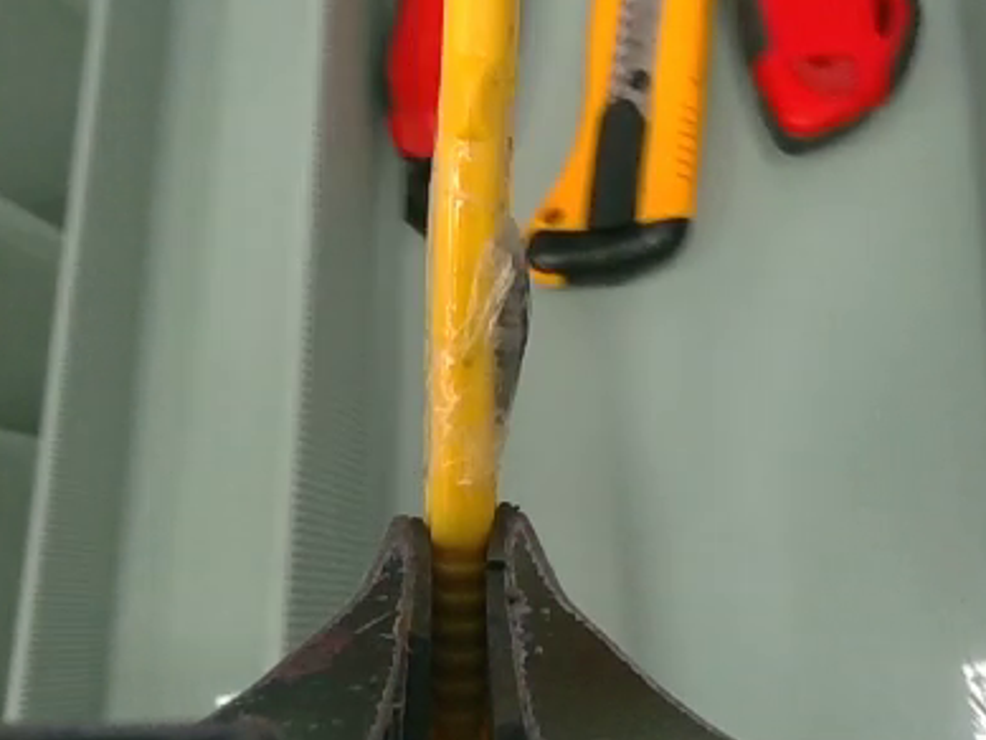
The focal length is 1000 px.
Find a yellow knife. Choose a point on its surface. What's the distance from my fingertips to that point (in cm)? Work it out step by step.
Where the fingertips would meet: at (469, 533), depth ≈ 14.9 cm
Yellow knife: at (627, 49), depth ≈ 24.2 cm
Forward = object depth - fingertip depth = 24.2 - 14.9 = 9.3 cm
Right of the fingertips ≈ 3.6 cm
Down from the fingertips ≈ -10.5 cm
Straight-line distance = sqrt(forward^2 + right^2 + down^2) = sqrt(9.3^2 + 3.6^2 + (-10.5)^2) = 14.5 cm
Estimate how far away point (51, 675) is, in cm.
30.9
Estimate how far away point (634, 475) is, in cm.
23.2
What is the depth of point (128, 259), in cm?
35.0
